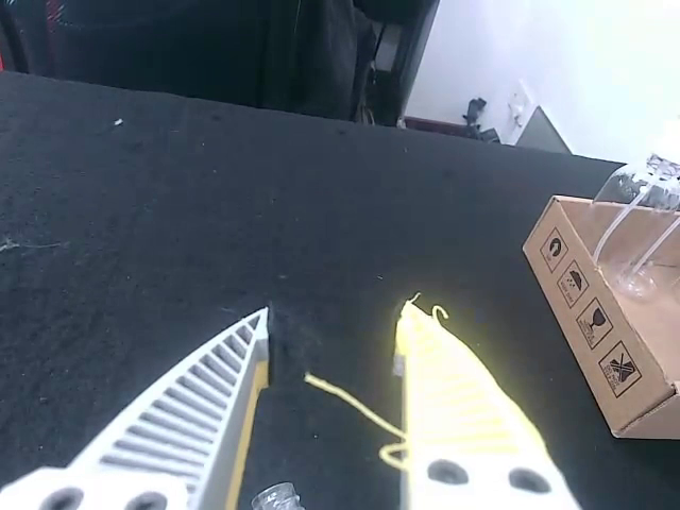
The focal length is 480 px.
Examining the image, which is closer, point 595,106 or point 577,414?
point 577,414

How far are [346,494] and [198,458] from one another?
0.163 meters

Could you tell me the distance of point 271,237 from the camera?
0.338m

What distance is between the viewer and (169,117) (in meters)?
0.427

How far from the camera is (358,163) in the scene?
426 mm

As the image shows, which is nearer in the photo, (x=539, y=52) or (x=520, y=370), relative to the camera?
(x=520, y=370)

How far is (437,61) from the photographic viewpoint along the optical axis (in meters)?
1.756

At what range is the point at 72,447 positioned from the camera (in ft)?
0.712

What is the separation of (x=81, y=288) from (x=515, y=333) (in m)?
0.268

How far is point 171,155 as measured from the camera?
1.265ft

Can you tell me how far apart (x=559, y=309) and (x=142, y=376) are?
265 millimetres

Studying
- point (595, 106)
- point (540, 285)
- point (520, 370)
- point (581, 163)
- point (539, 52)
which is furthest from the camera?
point (539, 52)

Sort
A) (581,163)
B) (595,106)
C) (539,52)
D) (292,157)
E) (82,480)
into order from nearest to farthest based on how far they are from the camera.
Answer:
(82,480), (292,157), (581,163), (595,106), (539,52)

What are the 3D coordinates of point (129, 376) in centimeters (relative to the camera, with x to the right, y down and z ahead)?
(-10.1, 6.5, 24.6)

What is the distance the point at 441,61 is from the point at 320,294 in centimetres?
166.1

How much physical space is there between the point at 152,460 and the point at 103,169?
324 mm

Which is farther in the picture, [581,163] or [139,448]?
[581,163]

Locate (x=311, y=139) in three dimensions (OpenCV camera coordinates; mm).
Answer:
(-14, -99, 440)

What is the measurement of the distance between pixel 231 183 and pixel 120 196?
0.079 m

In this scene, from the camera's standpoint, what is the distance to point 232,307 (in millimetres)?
288

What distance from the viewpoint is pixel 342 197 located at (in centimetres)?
38.5

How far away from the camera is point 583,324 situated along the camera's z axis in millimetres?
302

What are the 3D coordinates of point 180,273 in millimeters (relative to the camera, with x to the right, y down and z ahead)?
(-92, 16, 300)
